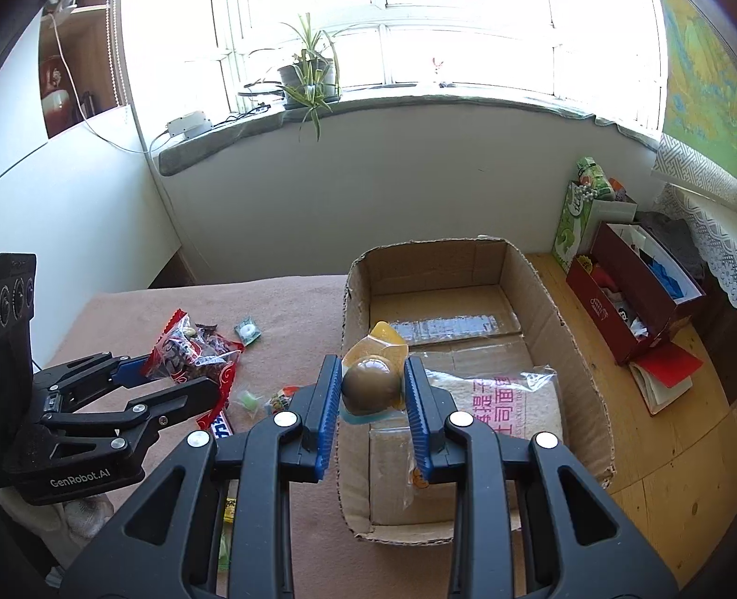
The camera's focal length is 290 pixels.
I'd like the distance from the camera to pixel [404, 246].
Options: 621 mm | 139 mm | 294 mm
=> 294 mm
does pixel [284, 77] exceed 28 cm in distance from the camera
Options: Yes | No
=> Yes
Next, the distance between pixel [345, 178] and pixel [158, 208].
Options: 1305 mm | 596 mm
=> 596 mm
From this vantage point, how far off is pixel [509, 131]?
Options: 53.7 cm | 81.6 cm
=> 53.7 cm
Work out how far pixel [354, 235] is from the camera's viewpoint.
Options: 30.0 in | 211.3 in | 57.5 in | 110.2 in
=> 30.0 in
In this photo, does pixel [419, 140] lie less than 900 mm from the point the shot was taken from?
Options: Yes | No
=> Yes
